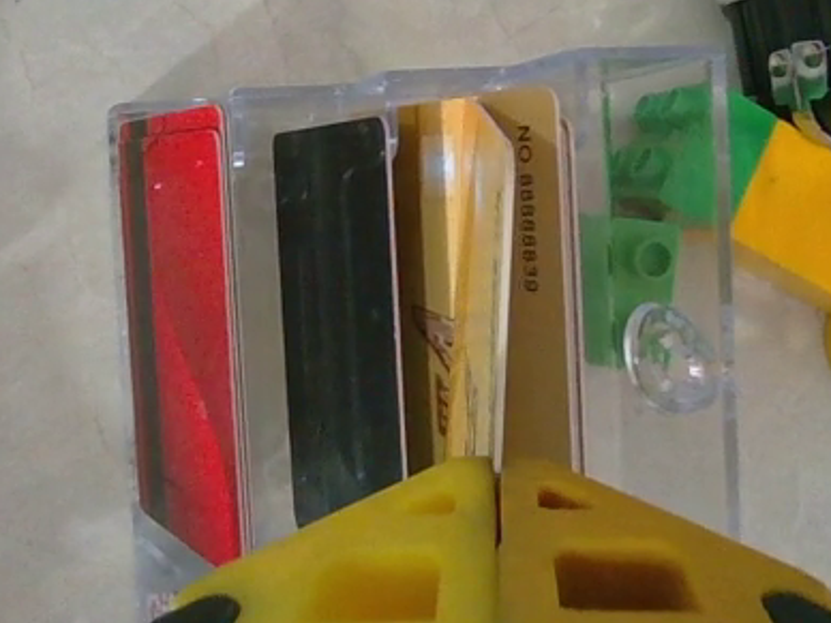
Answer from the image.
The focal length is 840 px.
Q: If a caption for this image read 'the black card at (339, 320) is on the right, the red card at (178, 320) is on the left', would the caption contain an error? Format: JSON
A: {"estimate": "no"}
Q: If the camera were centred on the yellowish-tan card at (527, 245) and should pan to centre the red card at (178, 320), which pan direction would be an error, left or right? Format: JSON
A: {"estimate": "right"}
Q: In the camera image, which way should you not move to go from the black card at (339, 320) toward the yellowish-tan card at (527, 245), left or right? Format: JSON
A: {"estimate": "left"}
